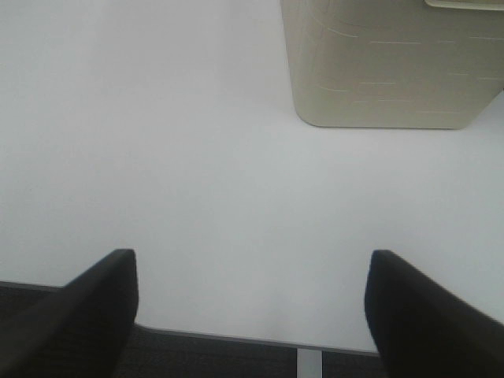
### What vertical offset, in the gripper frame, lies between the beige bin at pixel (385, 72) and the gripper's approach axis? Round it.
3 cm up

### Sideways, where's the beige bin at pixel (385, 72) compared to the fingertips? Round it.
13 cm to the right

